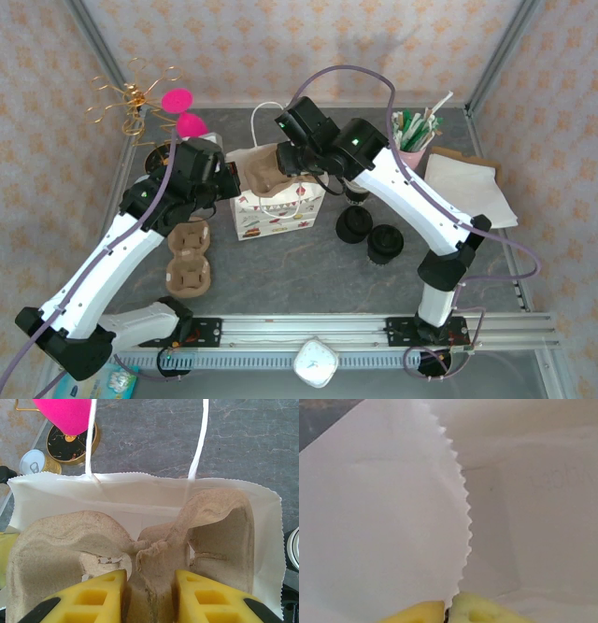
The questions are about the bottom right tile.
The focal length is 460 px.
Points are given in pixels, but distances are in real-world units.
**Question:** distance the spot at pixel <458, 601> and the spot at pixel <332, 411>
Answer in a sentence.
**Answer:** The distance from the spot at pixel <458, 601> to the spot at pixel <332, 411> is 12.6 in.

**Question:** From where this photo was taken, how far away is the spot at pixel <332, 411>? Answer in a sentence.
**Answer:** Measured from the camera, the spot at pixel <332, 411> is 14.8 in away.

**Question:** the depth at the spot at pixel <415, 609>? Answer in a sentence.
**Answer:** From where the picture was taken, the spot at pixel <415, 609> is about 3.4 in away.

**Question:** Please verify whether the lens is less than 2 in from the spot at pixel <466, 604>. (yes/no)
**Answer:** no

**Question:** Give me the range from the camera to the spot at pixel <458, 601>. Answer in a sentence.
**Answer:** The spot at pixel <458, 601> sits 3.5 in from the camera.

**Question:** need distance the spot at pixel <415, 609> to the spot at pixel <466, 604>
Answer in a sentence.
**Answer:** The distance separating the spot at pixel <415, 609> and the spot at pixel <466, 604> is roughly 0.4 in.

